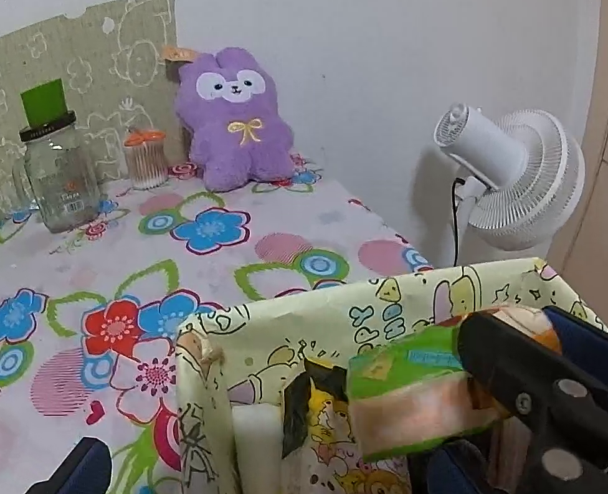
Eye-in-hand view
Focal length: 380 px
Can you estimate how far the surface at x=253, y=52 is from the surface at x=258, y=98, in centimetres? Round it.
approx 13 centimetres
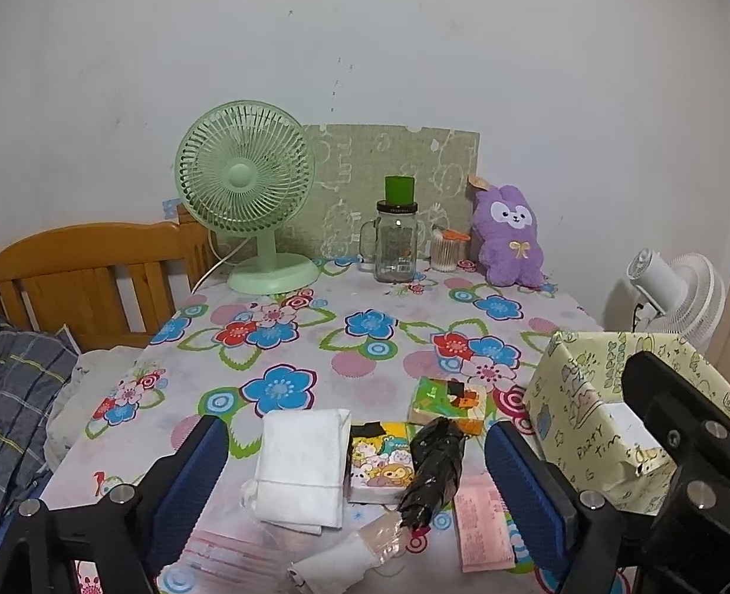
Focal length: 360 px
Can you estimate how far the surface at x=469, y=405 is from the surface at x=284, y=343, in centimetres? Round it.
approx 26 centimetres
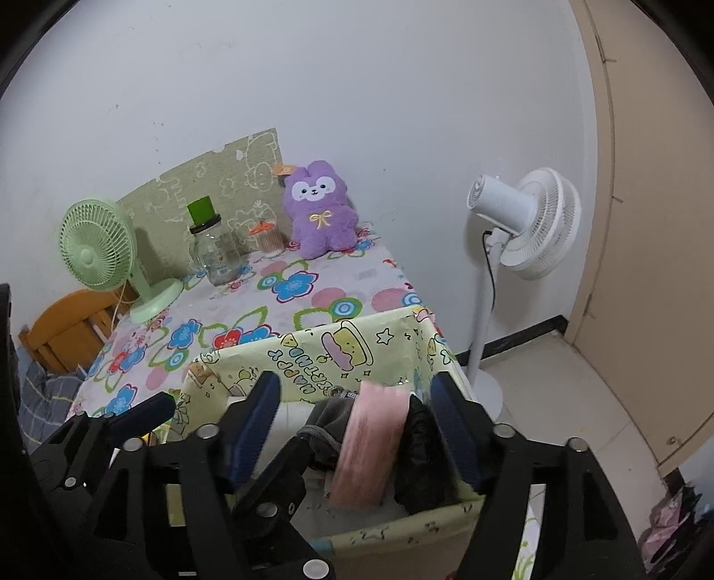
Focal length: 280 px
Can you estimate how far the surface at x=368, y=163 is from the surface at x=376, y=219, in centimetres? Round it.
approx 15 centimetres
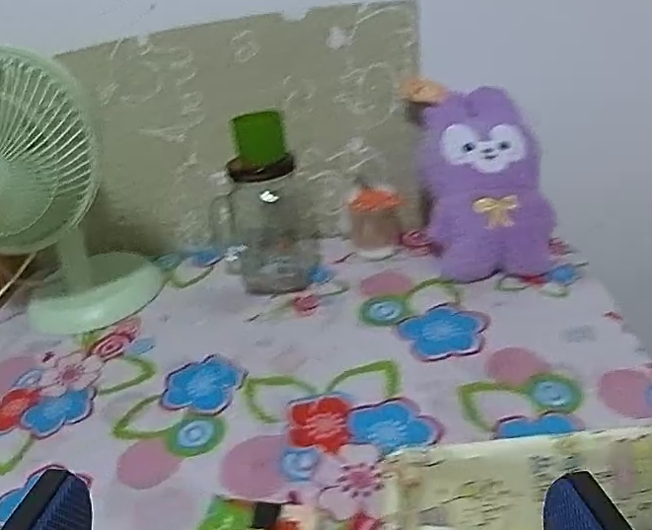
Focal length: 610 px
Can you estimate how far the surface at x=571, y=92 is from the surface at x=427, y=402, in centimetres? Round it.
approx 45 centimetres
